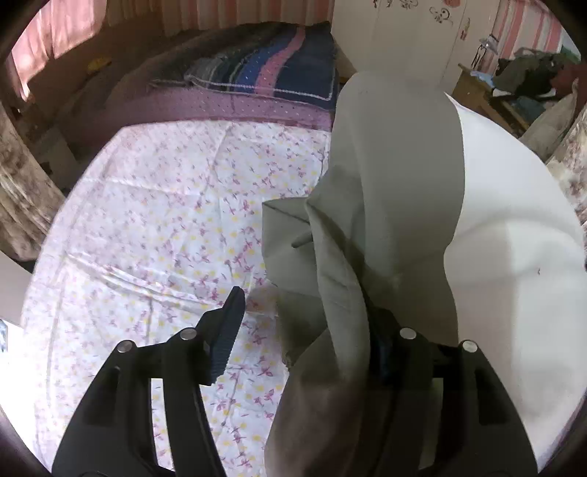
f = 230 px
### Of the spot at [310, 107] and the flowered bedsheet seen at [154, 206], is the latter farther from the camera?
No

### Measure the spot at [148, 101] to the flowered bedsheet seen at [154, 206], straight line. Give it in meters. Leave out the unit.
1.138

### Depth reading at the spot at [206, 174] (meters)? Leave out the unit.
0.176

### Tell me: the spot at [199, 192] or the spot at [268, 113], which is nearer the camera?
spot at [199, 192]

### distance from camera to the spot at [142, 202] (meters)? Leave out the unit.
0.159

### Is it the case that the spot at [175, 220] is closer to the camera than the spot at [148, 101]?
Yes

